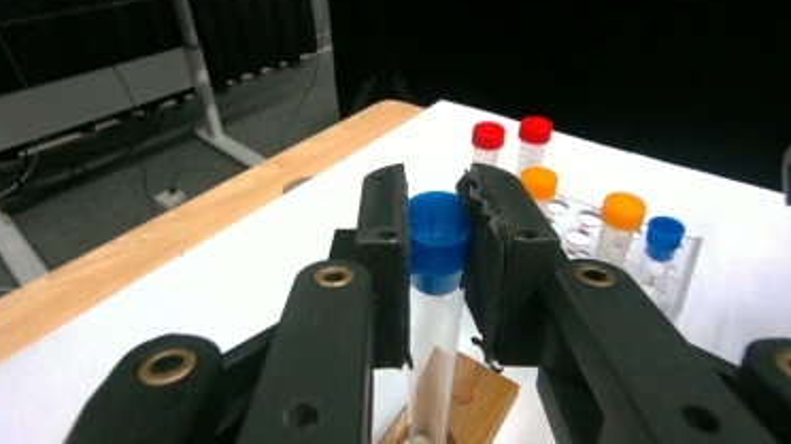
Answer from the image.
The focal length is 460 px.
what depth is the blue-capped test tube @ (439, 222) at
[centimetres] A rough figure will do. 9 centimetres from the camera.
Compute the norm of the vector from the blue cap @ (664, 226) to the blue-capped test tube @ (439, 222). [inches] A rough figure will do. The distance is about 7 inches.
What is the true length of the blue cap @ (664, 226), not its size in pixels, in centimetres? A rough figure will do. 2 centimetres, roughly.
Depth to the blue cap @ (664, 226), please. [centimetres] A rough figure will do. 23 centimetres, roughly.
